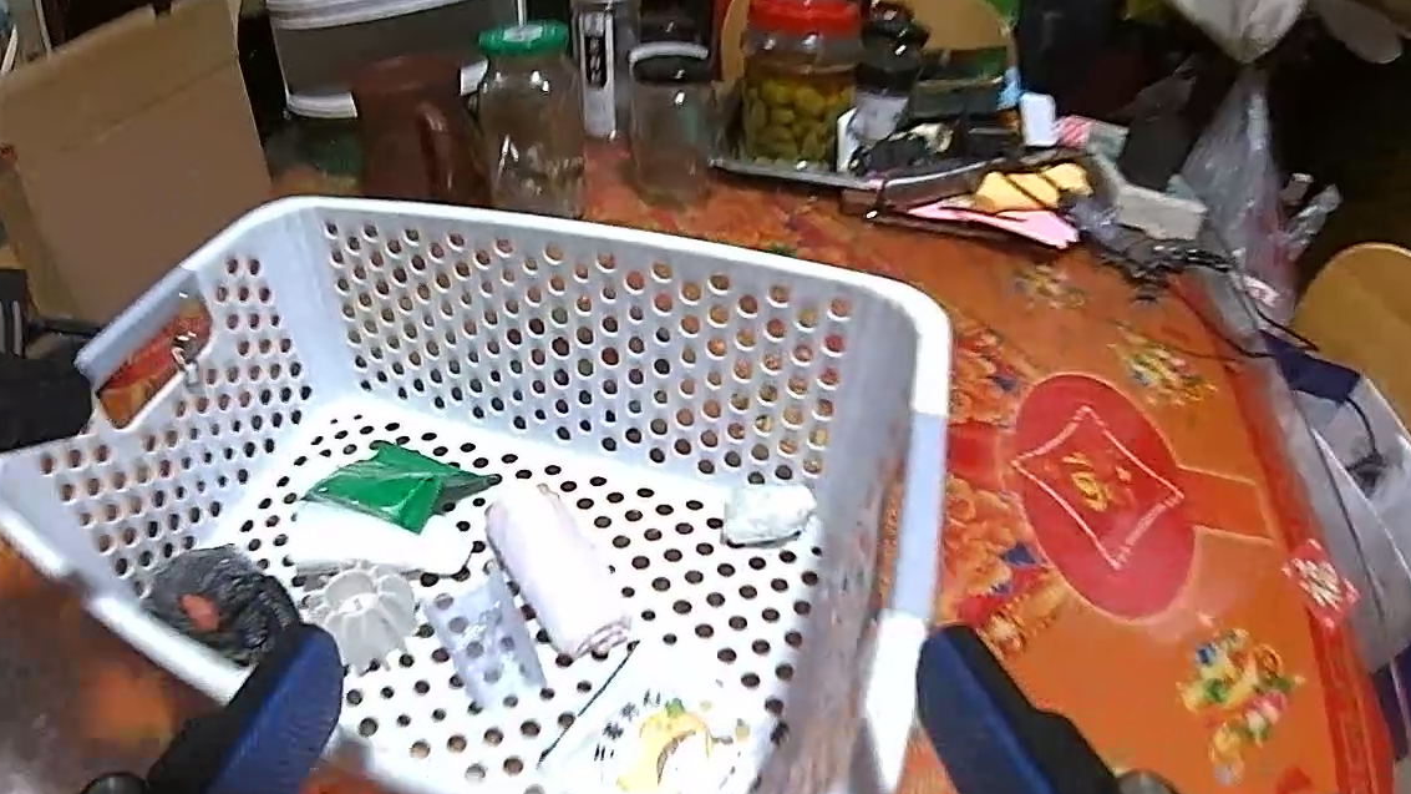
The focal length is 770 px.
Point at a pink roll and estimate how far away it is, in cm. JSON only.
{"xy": [558, 572], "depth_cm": 28.6}
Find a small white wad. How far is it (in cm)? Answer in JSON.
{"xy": [766, 516], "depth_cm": 32.6}
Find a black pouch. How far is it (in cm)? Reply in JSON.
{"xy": [216, 597], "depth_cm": 26.3}
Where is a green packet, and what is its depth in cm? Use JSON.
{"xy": [386, 491], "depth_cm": 30.9}
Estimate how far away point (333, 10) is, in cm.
53.1
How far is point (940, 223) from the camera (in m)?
0.535
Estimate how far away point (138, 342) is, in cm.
27.0
